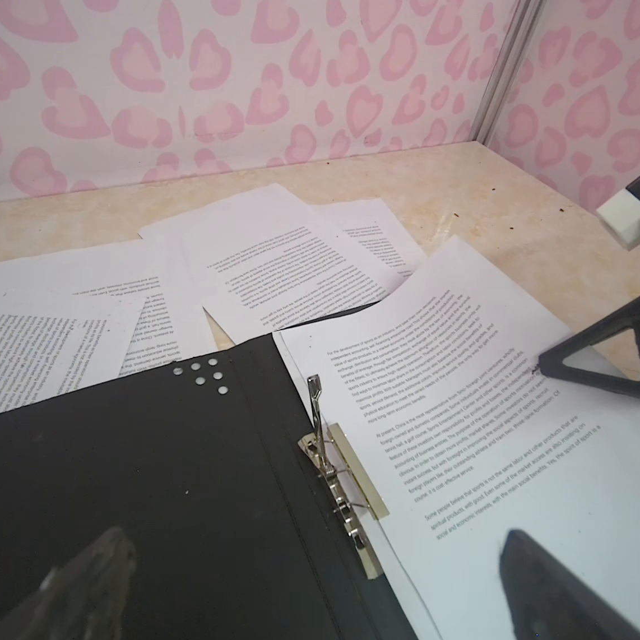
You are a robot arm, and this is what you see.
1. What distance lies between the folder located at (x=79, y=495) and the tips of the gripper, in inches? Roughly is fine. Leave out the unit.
9
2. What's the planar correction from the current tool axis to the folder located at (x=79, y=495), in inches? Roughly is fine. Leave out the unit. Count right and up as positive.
-6, -4
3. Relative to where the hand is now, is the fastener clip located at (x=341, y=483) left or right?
right
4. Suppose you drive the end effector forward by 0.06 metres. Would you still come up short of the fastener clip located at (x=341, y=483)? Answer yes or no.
Yes
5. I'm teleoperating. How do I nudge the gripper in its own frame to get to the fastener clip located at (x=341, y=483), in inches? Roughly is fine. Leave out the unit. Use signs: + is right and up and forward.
1, -5, 5
